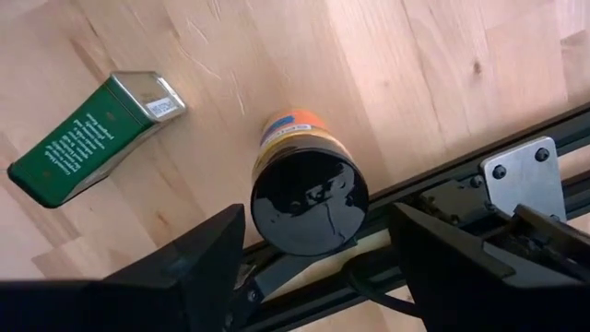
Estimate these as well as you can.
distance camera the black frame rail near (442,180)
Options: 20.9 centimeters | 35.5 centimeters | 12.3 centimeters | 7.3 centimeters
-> 20.9 centimeters
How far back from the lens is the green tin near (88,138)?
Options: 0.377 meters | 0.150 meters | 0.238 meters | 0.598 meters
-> 0.150 meters
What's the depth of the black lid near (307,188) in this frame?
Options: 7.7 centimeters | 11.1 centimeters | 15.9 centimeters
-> 11.1 centimeters
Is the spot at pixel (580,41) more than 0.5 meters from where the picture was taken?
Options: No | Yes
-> No
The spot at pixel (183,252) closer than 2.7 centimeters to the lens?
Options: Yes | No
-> No
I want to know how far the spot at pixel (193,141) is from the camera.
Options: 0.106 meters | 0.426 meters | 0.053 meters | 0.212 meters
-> 0.212 meters
